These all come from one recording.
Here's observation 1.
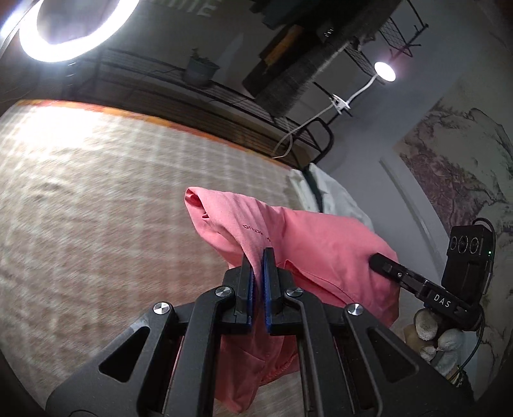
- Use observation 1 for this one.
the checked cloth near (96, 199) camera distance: 19cm.
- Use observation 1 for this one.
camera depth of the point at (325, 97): 135cm.
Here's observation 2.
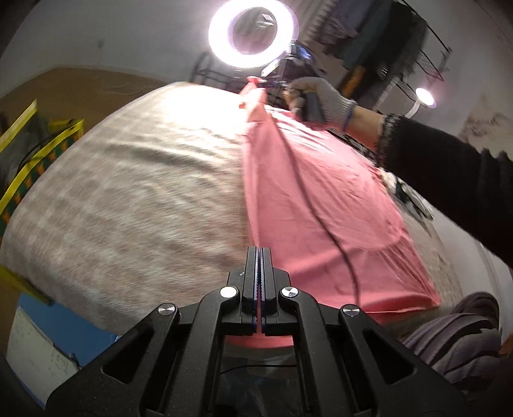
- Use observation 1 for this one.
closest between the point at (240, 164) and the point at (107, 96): The point at (240, 164).
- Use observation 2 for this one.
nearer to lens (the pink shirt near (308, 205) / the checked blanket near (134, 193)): The checked blanket.
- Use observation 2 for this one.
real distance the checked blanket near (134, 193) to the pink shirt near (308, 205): 22cm.
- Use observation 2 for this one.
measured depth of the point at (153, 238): 16cm.
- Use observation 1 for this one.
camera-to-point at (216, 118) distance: 112cm.
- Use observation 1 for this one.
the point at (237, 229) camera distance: 12cm.
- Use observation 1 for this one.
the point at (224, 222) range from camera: 13cm.
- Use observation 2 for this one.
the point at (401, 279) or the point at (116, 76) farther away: The point at (116, 76).
